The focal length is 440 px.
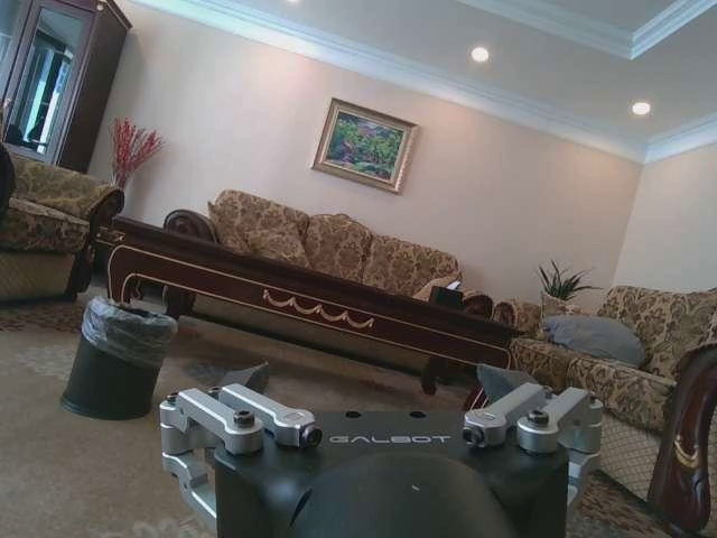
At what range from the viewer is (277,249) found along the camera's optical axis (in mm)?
3249

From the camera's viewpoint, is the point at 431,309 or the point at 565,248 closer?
the point at 431,309

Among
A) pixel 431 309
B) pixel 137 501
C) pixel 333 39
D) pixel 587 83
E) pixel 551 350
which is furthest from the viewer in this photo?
pixel 333 39

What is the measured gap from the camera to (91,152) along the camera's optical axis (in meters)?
3.62

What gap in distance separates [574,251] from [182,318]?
11.134 ft

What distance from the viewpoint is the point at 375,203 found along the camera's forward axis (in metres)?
3.88

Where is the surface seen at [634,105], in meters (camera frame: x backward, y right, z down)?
(-3.601, 2.332, -1.379)

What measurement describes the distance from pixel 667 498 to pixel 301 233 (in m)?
2.75

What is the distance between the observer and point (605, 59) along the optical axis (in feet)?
10.26

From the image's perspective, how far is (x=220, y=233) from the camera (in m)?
2.98

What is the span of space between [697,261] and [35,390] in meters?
4.01

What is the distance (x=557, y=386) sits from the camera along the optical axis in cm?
206.3

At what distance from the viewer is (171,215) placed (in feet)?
9.07

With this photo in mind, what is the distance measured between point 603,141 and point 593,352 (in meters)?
2.70

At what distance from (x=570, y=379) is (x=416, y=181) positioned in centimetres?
236.4

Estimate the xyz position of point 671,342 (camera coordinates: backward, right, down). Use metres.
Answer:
(-2.251, 1.650, 0.365)

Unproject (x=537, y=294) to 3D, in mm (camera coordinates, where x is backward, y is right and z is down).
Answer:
(-3978, 1672, 201)

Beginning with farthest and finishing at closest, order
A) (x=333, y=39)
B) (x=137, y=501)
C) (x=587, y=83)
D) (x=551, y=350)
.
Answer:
1. (x=333, y=39)
2. (x=587, y=83)
3. (x=551, y=350)
4. (x=137, y=501)

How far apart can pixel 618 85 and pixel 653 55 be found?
1.432 ft

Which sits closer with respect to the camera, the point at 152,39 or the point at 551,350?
the point at 551,350

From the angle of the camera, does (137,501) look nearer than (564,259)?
Yes

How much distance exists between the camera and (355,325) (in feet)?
5.83

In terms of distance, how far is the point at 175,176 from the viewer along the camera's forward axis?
12.201 ft
